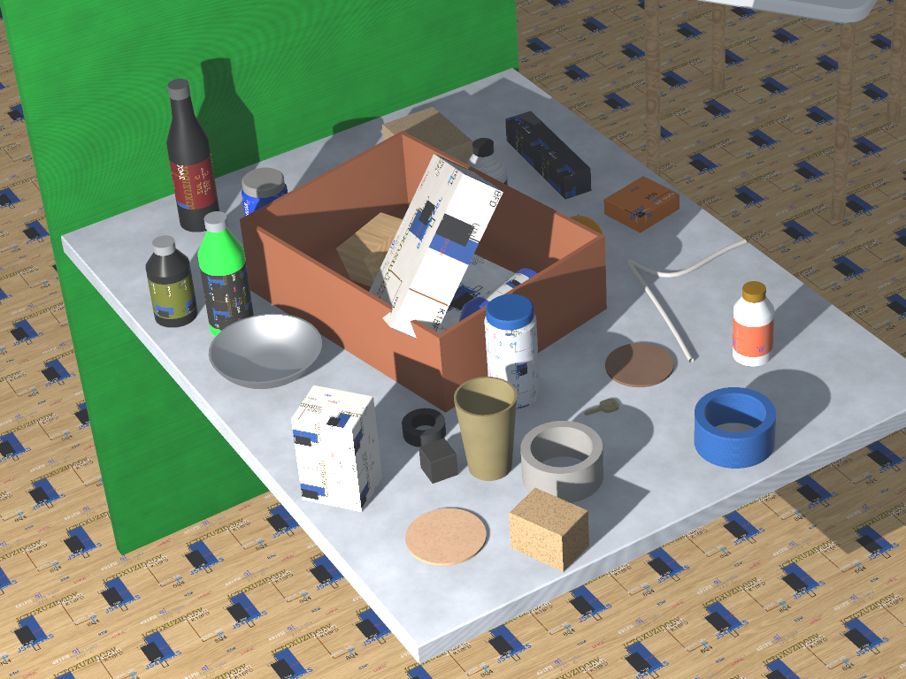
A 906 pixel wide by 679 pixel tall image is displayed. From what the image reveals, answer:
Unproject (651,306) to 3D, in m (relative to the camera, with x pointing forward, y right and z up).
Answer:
(2.913, 0.269, 0.045)

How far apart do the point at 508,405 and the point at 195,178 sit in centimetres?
69.1

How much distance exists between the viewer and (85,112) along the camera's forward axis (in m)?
3.058

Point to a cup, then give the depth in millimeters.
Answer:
(487, 425), 2583 millimeters

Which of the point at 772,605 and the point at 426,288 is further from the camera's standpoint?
the point at 772,605

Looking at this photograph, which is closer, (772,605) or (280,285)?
(280,285)

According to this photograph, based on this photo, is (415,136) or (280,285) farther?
(415,136)

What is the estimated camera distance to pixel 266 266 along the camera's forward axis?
2.935 meters

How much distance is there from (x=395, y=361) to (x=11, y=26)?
70.8 centimetres

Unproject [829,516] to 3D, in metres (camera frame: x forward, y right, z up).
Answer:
(3.486, 0.610, -0.288)

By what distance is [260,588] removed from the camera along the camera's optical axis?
343.7cm

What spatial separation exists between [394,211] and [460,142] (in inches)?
6.27

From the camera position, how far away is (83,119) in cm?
306.3

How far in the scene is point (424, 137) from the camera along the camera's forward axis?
321.7cm

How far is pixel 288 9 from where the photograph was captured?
3.156 metres

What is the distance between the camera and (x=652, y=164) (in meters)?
4.262

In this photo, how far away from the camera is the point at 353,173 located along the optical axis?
3041 mm

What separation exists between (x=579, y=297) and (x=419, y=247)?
0.818ft

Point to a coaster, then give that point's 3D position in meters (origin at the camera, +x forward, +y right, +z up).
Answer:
(445, 537), at (2.567, -0.009, -0.236)
